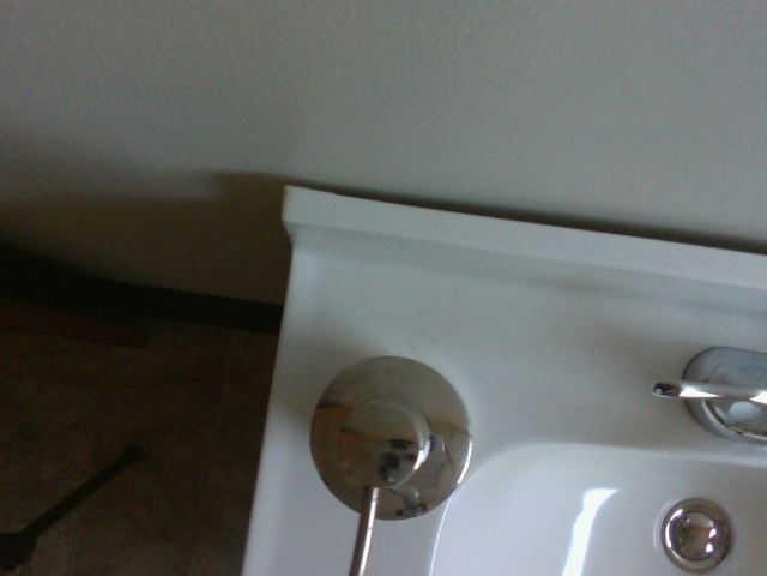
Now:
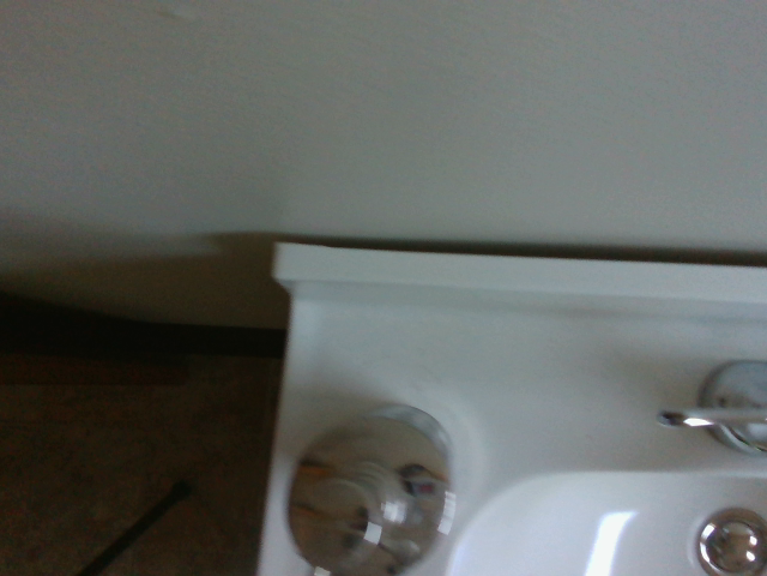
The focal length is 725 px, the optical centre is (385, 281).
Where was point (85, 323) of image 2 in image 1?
[50, 275]
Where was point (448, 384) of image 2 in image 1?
[444, 347]
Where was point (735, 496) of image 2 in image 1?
[700, 485]
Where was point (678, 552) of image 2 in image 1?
[646, 536]
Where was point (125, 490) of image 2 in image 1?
[74, 450]
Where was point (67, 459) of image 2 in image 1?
[16, 413]
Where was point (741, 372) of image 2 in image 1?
[727, 358]
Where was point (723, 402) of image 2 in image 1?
[708, 385]
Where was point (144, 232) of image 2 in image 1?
[155, 165]
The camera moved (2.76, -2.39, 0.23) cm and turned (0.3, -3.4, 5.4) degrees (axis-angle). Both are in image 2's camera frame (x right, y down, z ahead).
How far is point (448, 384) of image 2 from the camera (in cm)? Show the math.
Match in image 1: (444, 347)
Lens distortion: small
Corrected for the turn = (444, 347) rotated by (-0.3, 3.4, -5.4) degrees = (494, 343)
Shift in x = 494 - 448 = 46 px
Pixels from centre = 494 - 385 = 109 px
Depth = (focal length × move right - pixels from centre × move ahead) / shift = (725 × 2.76 - 109 × 0.23) / 46 = (2001 - 25.07) / 46 = 1975.93 / 46 = 43.0 cm
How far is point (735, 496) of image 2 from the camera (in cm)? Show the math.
Match in image 1: (700, 485)
Lens distortion: small
Corrected for the turn = (700, 485) rotated by (-0.3, 3.4, -5.4) degrees = (772, 462)
Shift in x = 772 - 735 = 37 px
Pixels from centre = 772 - 385 = 387 px
Depth = (focal length × move right - pixels from centre × move ahead) / shift = (725 × 2.76 - 387 × 0.23) / 37 = (2001 - 89.01) / 37 = 1911.99 / 37 = 51.7 cm
